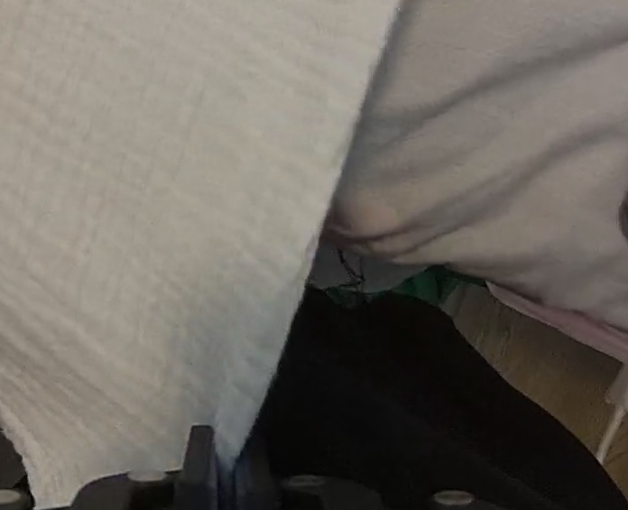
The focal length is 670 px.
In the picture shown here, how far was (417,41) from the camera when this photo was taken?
0.194 meters

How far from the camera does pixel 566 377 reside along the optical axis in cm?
104.8

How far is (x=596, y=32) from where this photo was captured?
19.8 cm

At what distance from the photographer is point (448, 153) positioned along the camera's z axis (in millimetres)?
206

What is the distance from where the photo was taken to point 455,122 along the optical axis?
20.4 centimetres

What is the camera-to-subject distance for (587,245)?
0.713 ft

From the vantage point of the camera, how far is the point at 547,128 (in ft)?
0.677

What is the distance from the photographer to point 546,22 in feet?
0.643

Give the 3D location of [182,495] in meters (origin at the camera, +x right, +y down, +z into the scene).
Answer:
(-0.019, 0.036, 0.096)

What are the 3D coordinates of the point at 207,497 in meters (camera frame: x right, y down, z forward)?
(-0.015, 0.037, 0.097)

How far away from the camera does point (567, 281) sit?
222mm

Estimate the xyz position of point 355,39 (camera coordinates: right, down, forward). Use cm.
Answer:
(1.2, -5.6, 17.1)
